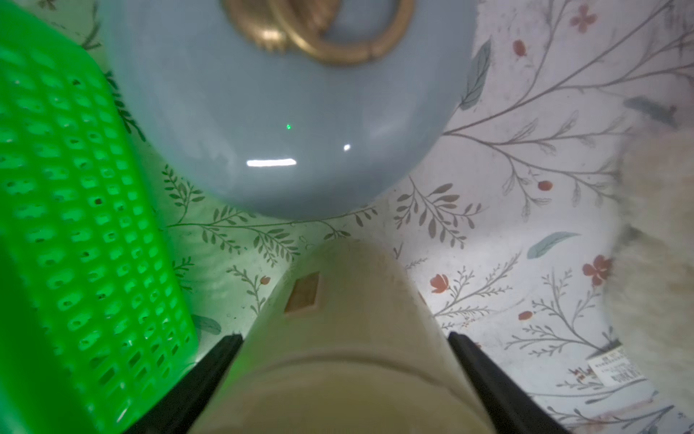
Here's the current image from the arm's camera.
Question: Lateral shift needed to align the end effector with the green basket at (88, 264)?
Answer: My estimate is 0.099 m left.

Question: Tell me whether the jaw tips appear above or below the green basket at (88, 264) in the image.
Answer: The jaw tips appear below the green basket at (88, 264) in the image.

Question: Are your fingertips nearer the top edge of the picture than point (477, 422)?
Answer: Yes.

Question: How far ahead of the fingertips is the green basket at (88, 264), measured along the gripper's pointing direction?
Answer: Looks like 0.012 m.

